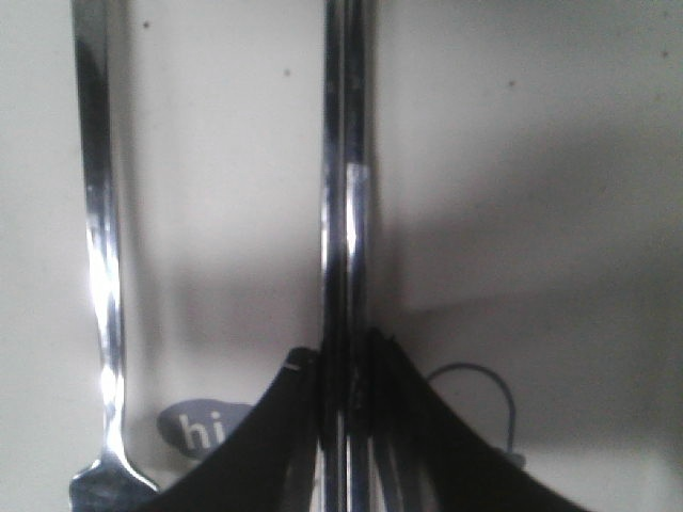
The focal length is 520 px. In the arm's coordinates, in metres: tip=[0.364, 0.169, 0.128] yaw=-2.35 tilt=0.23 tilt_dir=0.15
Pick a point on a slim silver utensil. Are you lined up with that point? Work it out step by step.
Slim silver utensil: pixel (110, 485)
Where the gripper would land: (353, 382)
Gap right in the picture ≈ -0.056 m
Gap up in the picture ≈ -0.024 m
Picture right, in the arm's axes = (cos(yaw), sin(yaw)) = (cos(-2.35), sin(-2.35)) = (-0.703, -0.711)
Picture up, in the arm's axes = (-sin(yaw), cos(yaw)) = (0.711, -0.703)
Move = gap right × picture right + gap up × picture up = -0.056 × (-0.703, -0.711) + (-0.024) × (0.711, -0.703) = (0.022, 0.057) m
New position = tip + move = (0.364, 0.169) + (0.022, 0.057) = (0.386, 0.226) m
Length of the move = √(0.022² + 0.057²) = 0.061 m
Lined up (within 0.02 m)? 0.061 ≥ 0.02, so no
